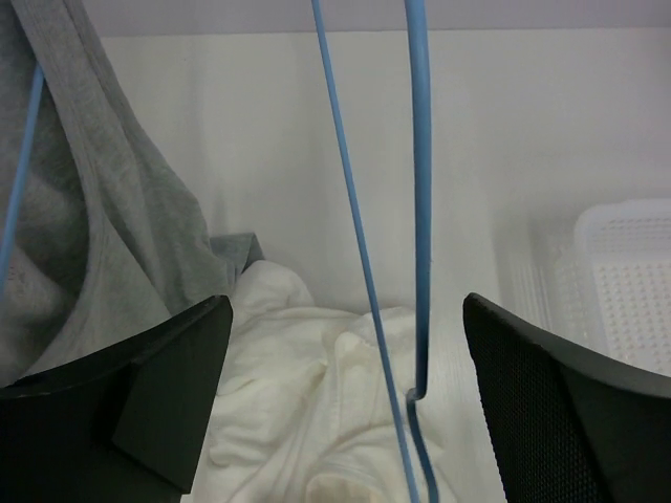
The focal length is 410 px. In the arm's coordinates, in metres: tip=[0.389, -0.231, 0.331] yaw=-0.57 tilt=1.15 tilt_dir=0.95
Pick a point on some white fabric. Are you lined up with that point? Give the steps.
White fabric: pixel (301, 427)
Where the gripper would land if it went straight down: (314, 345)
Error right in the picture ≈ -0.010 m
Error up in the picture ≈ -0.077 m
Picture right, in the arm's axes = (cos(yaw), sin(yaw)) = (cos(-0.57), sin(-0.57)) = (0.842, -0.540)
Picture up, in the arm's axes = (-sin(yaw), cos(yaw)) = (0.540, 0.842)
Move = error right * picture right + error up * picture up = -0.010 * (0.842, -0.540) + (-0.077) * (0.540, 0.842) = (-0.050, -0.059) m
New position = tip + move = (0.389, -0.231) + (-0.050, -0.059) = (0.339, -0.290) m
Distance to move = sqrt((-0.050)^2 + (-0.059)^2) = 0.077 m
Lined up (within 0.02 m)? 0.077 >= 0.02, so no
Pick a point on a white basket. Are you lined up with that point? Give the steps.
White basket: pixel (623, 240)
Where the gripper would land if it went straight down: (314, 345)
Error right in the picture ≈ 0.349 m
Error up in the picture ≈ 0.118 m
Picture right, in the arm's axes = (cos(yaw), sin(yaw)) = (cos(-0.57), sin(-0.57)) = (0.842, -0.540)
Picture up, in the arm's axes = (-sin(yaw), cos(yaw)) = (0.540, 0.842)
Move = error right * picture right + error up * picture up = 0.349 * (0.842, -0.540) + 0.118 * (0.540, 0.842) = (0.358, -0.089) m
New position = tip + move = (0.389, -0.231) + (0.358, -0.089) = (0.747, -0.320) m
Distance to move = sqrt(0.358^2 + (-0.089)^2) = 0.369 m
Lined up (within 0.02 m)? 0.369 >= 0.02, so no
